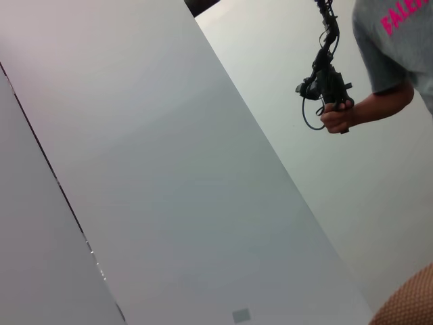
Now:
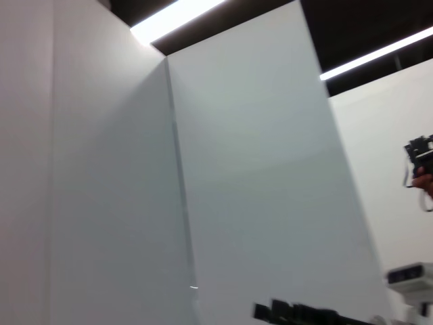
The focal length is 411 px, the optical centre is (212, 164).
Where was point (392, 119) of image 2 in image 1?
[258, 39]
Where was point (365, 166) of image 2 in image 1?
[245, 93]
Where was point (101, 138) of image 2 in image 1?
out of view
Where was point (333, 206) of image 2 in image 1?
[245, 147]
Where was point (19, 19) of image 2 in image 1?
out of view
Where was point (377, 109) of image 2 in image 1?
[242, 31]
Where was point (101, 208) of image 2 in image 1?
out of view
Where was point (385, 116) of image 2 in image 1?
[250, 37]
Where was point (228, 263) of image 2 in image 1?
[148, 241]
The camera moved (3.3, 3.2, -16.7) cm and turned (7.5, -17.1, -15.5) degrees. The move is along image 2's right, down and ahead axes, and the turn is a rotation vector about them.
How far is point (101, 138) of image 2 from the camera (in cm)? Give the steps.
Same point in image 1: out of view, so can't triangulate
Depth by eye ≈ 103.7 cm
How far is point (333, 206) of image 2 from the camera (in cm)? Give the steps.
Same point in image 1: (245, 147)
Lens distortion: small
With the camera's turn undone = (245, 147) rotated by (-7.5, 17.1, 15.5) degrees = (371, 229)
Shift in x = 371 - 333 = 38 px
Pixels from centre = 371 - 212 = 159 px
Depth = (focal length * move right - pixels from centre * move ahead) / shift = (411 * 3.3 - 159 * (-16.7)) / 38 = (1356.3 - (-2655.3)) / 38 = 4011.6 / 38 = 105.6 cm
